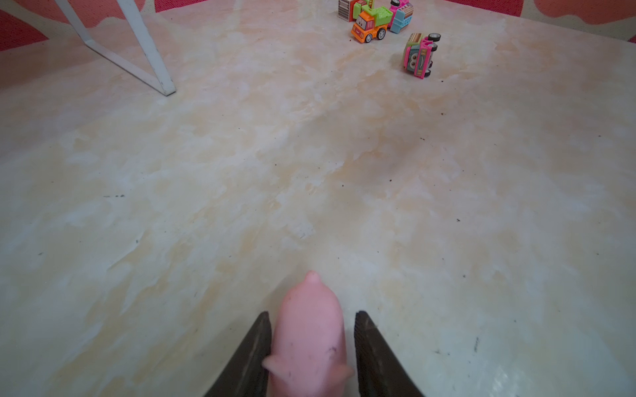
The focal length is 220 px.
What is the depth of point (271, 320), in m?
0.112
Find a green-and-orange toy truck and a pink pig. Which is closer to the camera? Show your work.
Green-and-orange toy truck: at (372, 18), depth ≈ 29.3 cm
Pink pig: at (305, 364), depth ≈ 7.7 cm
Comparison: 7.7 < 29.3
Closer to the camera: pink pig
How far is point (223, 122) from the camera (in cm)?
20.7
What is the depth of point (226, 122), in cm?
20.7
